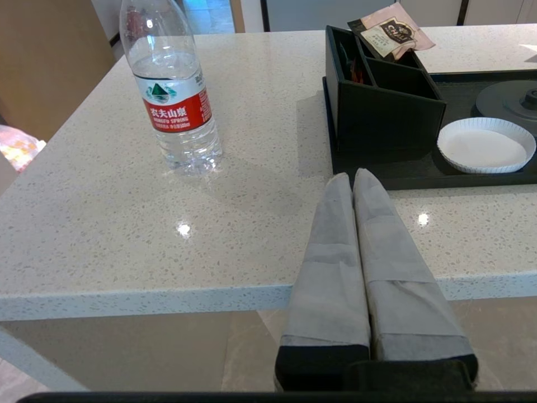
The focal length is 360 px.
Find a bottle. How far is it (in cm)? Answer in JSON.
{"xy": [157, 37], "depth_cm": 27.8}
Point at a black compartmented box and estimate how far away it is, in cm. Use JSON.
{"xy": [391, 111], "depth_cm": 37.5}
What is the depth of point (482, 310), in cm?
124.7
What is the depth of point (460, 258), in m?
0.317
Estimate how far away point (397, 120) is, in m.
0.384
